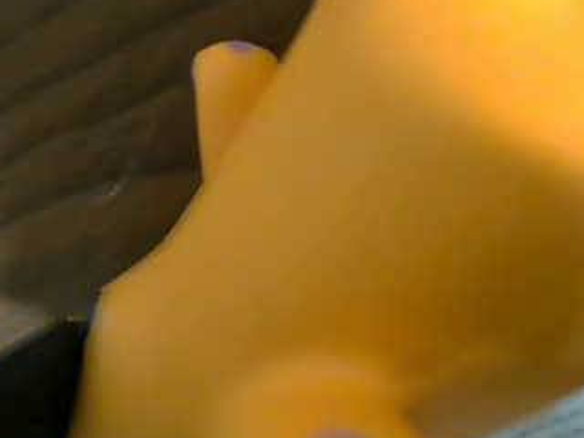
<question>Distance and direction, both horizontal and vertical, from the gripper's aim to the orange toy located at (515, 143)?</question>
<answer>2.2 cm right and 4.1 cm up</answer>
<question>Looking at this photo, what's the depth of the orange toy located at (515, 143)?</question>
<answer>~7.0 cm</answer>
